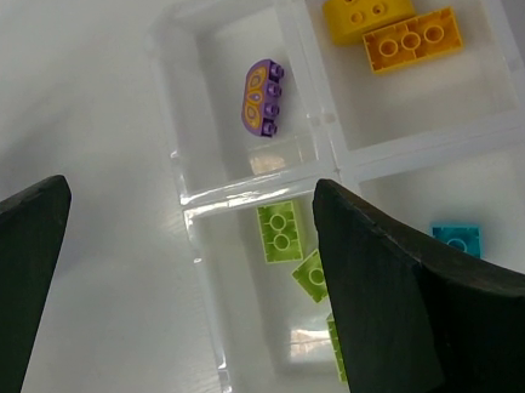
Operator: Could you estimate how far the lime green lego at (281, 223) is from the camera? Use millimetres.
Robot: The depth is 388 millimetres.
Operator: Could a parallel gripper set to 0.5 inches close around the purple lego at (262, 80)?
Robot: No
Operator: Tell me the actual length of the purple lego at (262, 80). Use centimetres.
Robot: I'd guess 6 centimetres.
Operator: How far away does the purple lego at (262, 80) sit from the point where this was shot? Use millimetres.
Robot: 384 millimetres.
